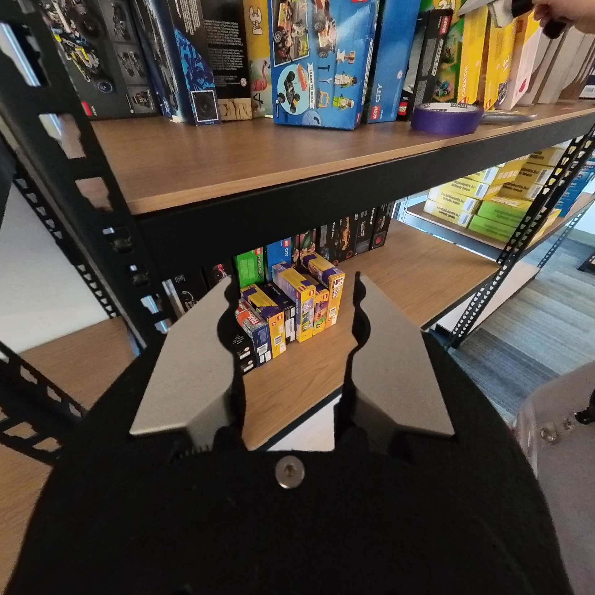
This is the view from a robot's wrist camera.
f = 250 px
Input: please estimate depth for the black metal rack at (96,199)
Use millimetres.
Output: 153 mm
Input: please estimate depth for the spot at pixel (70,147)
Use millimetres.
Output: 133 mm
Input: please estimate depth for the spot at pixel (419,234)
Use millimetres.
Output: 1215 mm
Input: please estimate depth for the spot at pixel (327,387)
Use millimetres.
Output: 625 mm
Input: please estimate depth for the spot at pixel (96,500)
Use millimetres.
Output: 50 mm
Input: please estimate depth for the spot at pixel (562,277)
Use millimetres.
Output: 2054 mm
